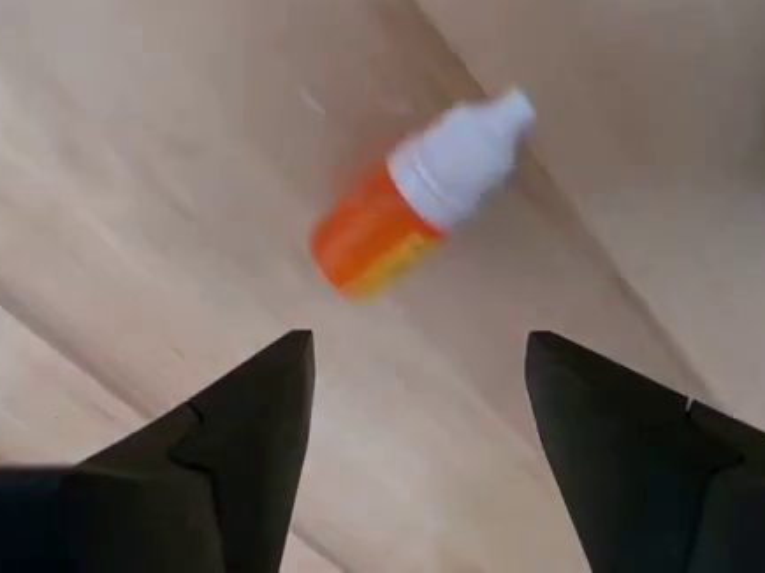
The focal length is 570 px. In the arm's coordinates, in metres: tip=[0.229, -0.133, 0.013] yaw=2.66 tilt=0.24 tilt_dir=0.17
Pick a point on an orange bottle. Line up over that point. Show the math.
Orange bottle: at (421, 187)
Spot straight below the gripper: (437, 295)
Offset right in the image ≈ -0.004 m
Offset up in the image ≈ 0.031 m
Image right, in the arm's axes = (cos(yaw), sin(yaw)) = (cos(2.66), sin(2.66)) = (-0.886, 0.463)
Image up, in the arm's axes = (-sin(yaw), cos(yaw)) = (-0.463, -0.886)
Move = offset right × image right + offset up × image up = -0.004 × (-0.886, 0.463) + 0.031 × (-0.463, -0.886) = (-0.011, -0.029) m
Target = tip + move = (0.229, -0.133) + (-0.011, -0.029) = (0.218, -0.162) m
Distance to move = √((-0.011)² + (-0.029)²) = 0.031 m
Lined up to begin with (within 0.02 m)? 0.031 ≥ 0.02, so no
